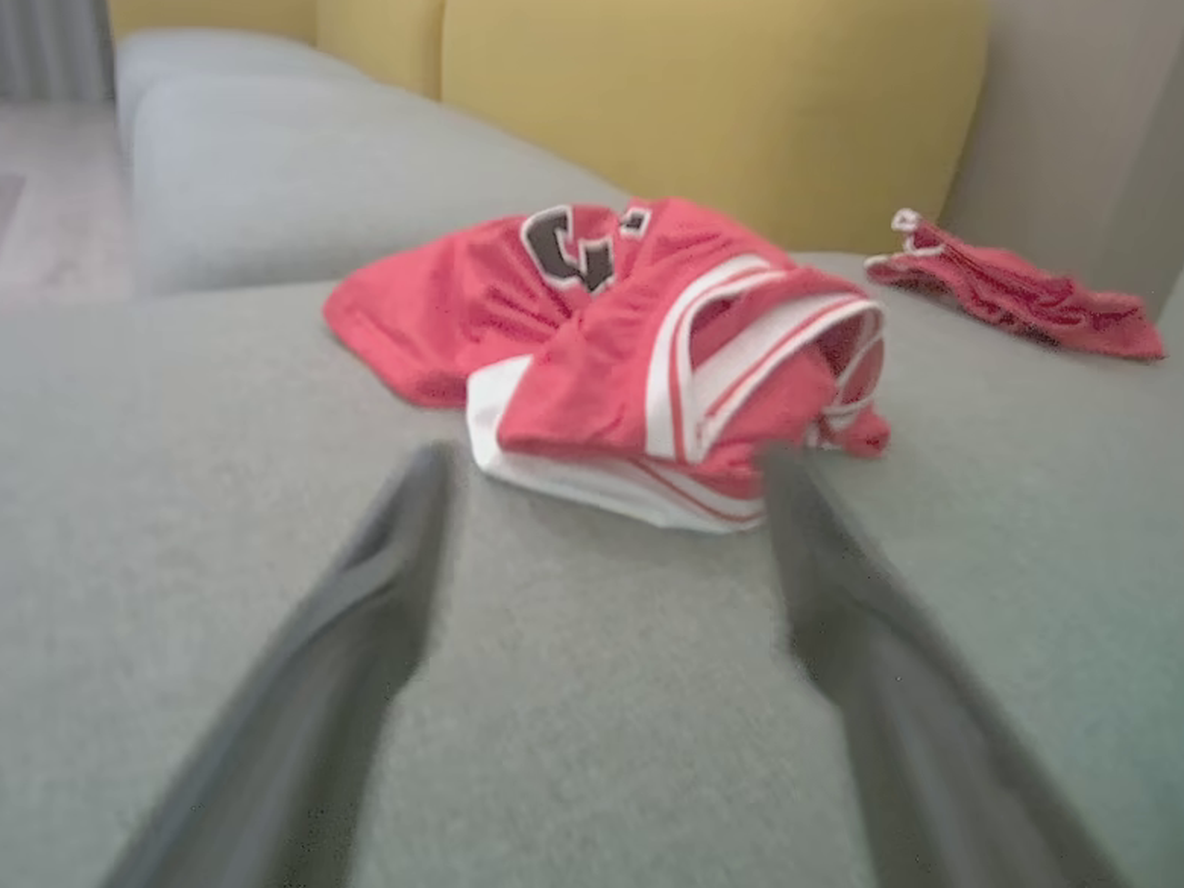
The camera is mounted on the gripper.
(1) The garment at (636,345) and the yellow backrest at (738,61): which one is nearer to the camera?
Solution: garment
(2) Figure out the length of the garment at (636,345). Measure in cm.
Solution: 27
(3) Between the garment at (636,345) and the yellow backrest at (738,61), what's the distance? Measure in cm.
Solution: 71
